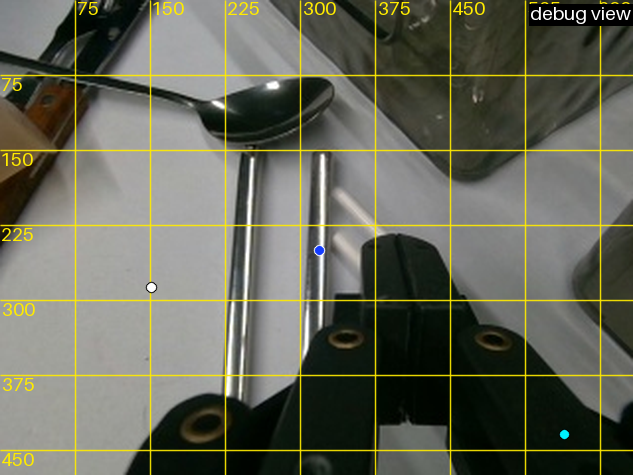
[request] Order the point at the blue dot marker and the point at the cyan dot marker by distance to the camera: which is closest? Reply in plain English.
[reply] Closer: the point at the cyan dot marker
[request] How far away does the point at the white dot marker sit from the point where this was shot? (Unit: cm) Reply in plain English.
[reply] I'd say 13.0 cm.
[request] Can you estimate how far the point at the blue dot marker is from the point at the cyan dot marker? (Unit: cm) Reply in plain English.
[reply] Roughly 8.6 cm.
